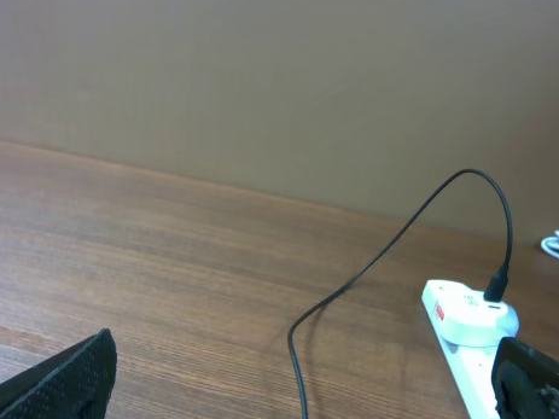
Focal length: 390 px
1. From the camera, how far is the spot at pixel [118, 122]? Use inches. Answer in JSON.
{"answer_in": 25.6}
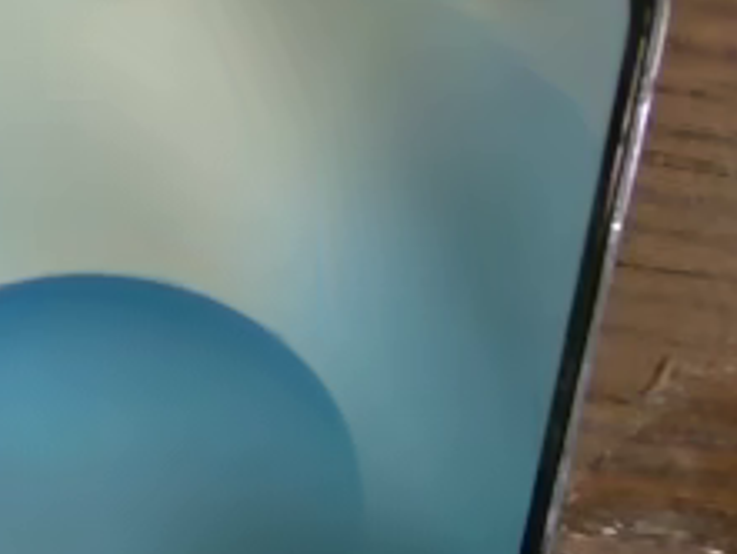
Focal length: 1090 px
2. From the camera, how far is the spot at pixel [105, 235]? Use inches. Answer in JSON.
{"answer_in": 2.7}
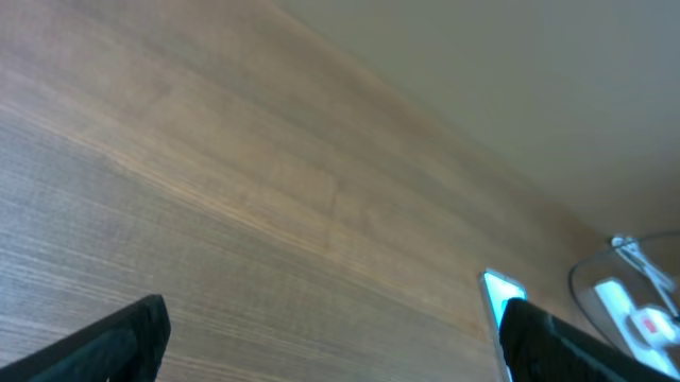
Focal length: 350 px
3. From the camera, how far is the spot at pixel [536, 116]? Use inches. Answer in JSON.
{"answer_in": 22.9}
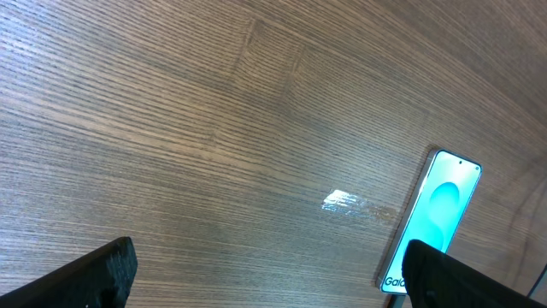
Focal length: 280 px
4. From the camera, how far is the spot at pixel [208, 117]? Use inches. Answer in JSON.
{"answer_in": 6.9}
